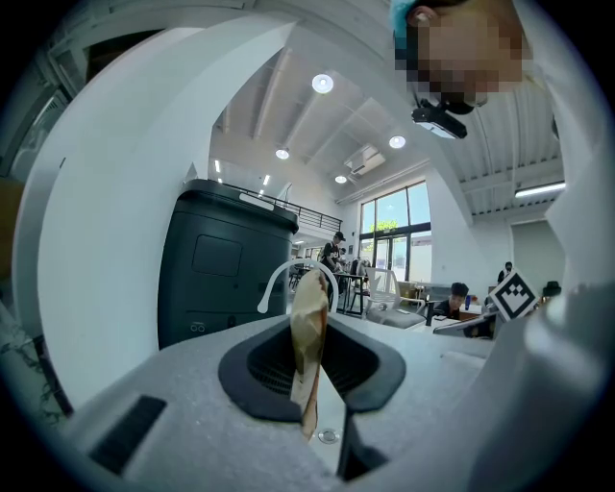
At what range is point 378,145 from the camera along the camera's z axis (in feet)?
14.777

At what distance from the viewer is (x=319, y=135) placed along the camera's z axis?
15.292ft

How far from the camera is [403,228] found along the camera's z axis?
195.67 inches

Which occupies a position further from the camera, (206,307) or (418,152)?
(418,152)

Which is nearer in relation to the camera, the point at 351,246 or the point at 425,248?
the point at 425,248

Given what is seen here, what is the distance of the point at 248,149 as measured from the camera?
4.945m

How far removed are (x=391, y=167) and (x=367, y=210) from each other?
2250 millimetres

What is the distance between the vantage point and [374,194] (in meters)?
6.023

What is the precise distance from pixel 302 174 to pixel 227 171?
10.261 feet

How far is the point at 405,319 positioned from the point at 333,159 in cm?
626.0

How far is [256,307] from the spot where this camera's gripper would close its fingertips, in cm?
50.0

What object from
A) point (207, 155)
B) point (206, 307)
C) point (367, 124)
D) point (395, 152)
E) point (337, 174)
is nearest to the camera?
point (206, 307)

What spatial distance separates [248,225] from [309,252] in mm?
5834

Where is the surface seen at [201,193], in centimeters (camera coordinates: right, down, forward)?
(-34.8, -16.1, 40.1)

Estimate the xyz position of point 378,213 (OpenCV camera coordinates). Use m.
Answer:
(3.143, -1.295, 6.079)

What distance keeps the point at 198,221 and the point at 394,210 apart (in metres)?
6.462

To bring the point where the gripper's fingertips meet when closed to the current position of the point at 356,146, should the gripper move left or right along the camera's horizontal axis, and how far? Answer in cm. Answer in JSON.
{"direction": "right", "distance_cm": 182.5}

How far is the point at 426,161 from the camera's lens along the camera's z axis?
12.563 feet

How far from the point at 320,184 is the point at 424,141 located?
4.616 metres

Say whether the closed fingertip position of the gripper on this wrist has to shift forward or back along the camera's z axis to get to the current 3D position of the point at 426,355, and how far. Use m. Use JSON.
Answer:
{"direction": "back", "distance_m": 0.068}

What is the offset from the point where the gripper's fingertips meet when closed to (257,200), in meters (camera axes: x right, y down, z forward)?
(-0.182, -0.199, 0.364)

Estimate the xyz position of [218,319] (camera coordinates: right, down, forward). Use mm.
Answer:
(-310, 268, 426)

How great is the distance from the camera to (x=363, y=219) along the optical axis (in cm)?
670.2

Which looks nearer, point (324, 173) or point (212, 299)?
point (212, 299)

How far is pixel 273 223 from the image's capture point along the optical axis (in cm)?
59.3

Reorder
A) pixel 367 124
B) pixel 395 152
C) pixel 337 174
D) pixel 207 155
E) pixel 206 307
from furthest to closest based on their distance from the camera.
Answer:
pixel 337 174 > pixel 395 152 > pixel 367 124 > pixel 207 155 > pixel 206 307

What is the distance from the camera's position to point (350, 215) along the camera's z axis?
7.025m
